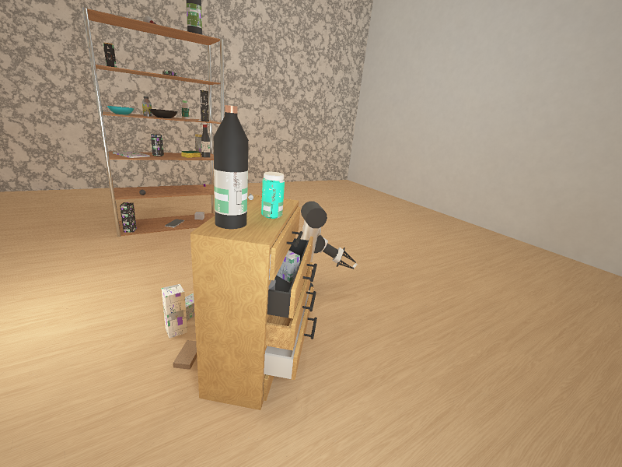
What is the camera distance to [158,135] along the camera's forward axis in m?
2.026

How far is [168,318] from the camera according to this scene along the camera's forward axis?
116.4 centimetres

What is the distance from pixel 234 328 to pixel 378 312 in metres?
0.872

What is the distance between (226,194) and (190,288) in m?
0.944

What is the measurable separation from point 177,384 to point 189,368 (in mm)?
65

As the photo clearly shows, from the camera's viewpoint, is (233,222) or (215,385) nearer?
(233,222)

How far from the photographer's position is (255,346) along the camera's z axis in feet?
2.819

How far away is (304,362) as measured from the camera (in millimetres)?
1153

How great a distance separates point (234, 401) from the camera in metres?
0.952

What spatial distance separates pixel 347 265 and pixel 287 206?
2.285 ft

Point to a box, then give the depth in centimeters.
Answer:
(186, 356), 109.4 centimeters

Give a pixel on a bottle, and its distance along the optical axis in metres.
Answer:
(230, 172), 0.753 metres

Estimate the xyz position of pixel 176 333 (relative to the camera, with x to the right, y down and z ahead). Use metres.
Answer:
(-0.549, 0.406, 1.207)

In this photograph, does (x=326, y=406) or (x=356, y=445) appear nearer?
(x=356, y=445)

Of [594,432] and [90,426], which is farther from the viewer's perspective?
[594,432]

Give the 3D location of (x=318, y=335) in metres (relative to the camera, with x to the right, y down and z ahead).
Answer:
(0.032, 0.446, 1.304)

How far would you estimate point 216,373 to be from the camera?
0.918m

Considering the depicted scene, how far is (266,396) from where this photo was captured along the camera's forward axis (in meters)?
0.957

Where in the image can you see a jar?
[272,194]

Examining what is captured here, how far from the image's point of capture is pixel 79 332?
1.178 metres
